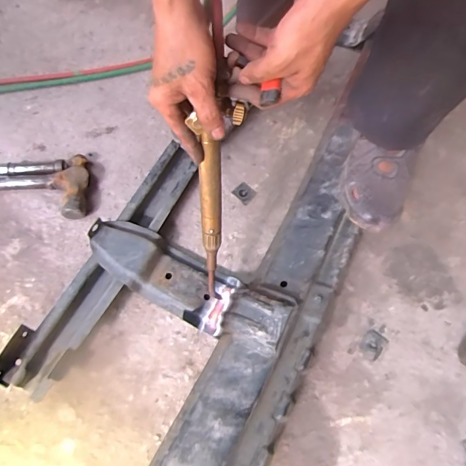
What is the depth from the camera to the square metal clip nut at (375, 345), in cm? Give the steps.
Edge pixels: (381, 333), (363, 356)
True span across the line of sight ≈ 4.5 cm
Span in pixels = √((381 - 363)² + (356 - 333)²) = 29 px
Focal length ≈ 390 px
Distance = focal length · true span / span in pixels = 390 · 4.5 / 29 = 60.5 cm
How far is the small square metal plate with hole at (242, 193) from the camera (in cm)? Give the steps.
Edge pixels: (236, 186), (251, 200)
True span across the line of sight ≈ 3.8 cm
Span in pixels = √((251 - 236)² + (200 - 186)²) = 21 px
Distance = focal length · true span / span in pixels = 390 · 3.8 / 21 = 70.6 cm
